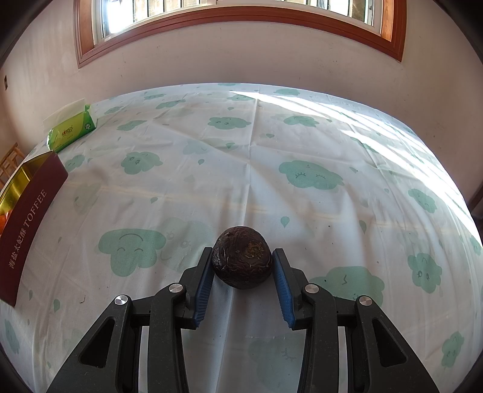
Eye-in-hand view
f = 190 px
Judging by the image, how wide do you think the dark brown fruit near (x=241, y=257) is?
Around 35 mm, I'd say.
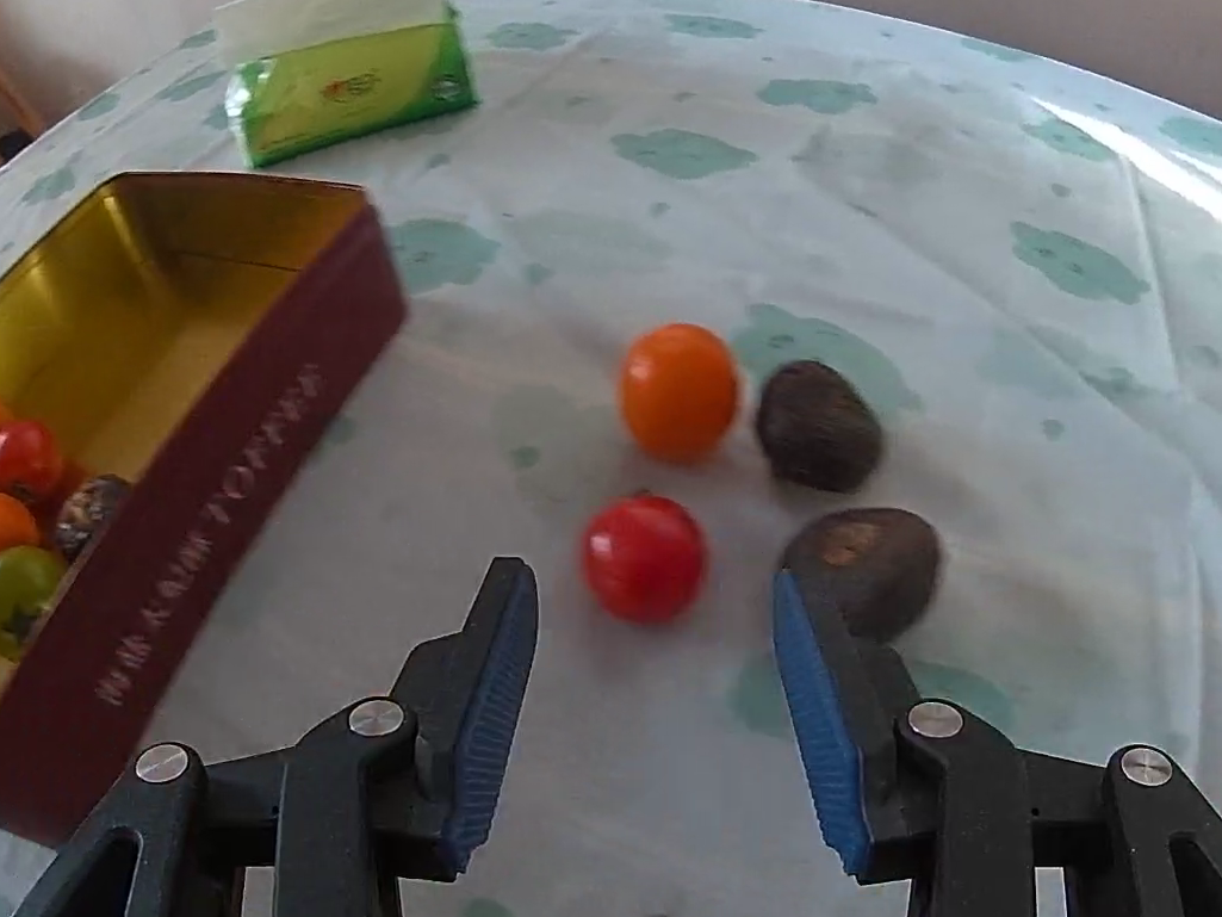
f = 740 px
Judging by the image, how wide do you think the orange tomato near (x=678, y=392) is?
Around 33 mm, I'd say.
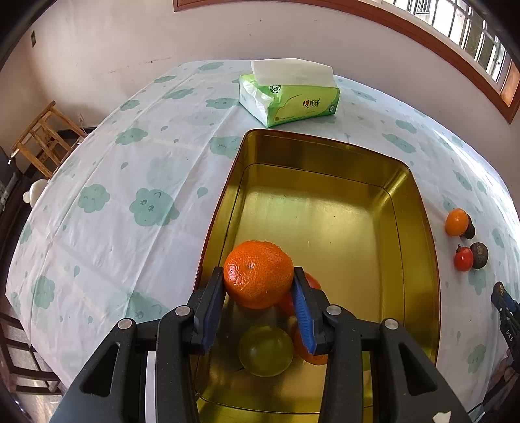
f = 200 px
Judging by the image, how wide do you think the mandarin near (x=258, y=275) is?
Around 38 mm, I'd say.
